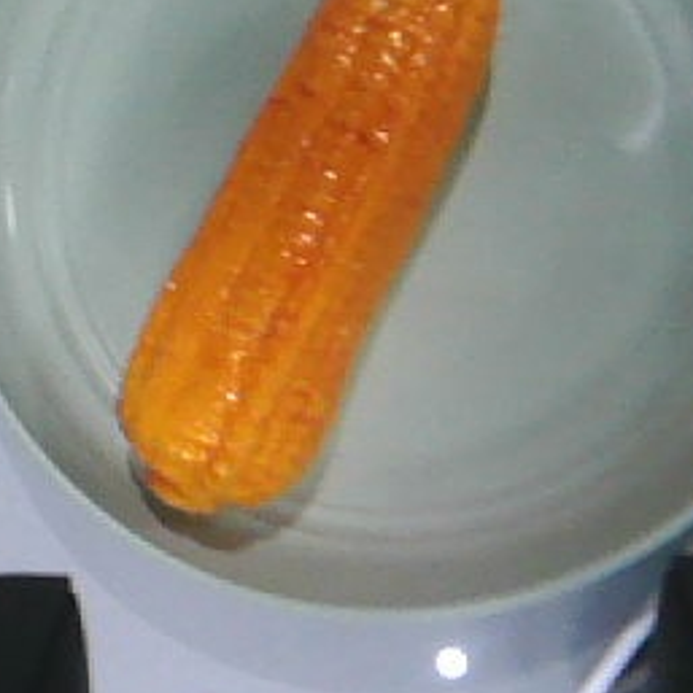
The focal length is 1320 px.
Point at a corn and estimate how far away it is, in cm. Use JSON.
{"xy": [287, 268], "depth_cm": 25.2}
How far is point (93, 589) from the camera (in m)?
0.304
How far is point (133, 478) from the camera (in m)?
0.285
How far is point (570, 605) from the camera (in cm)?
28.3
